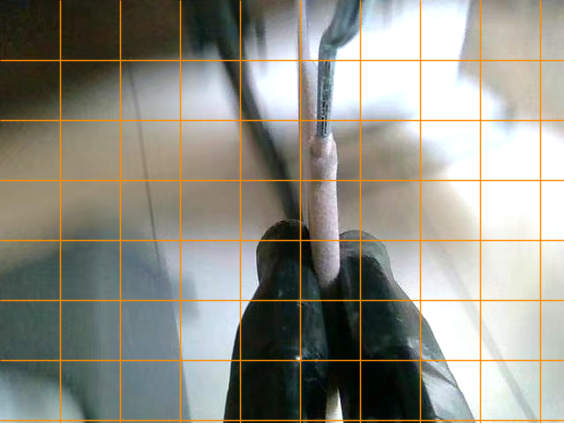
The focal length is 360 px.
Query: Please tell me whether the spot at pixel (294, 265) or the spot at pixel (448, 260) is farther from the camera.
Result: The spot at pixel (448, 260).
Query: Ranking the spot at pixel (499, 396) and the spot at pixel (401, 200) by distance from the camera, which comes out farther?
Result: The spot at pixel (401, 200).
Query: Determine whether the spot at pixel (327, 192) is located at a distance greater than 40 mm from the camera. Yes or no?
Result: Yes.
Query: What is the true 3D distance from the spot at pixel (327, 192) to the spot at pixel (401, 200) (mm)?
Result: 815 mm.
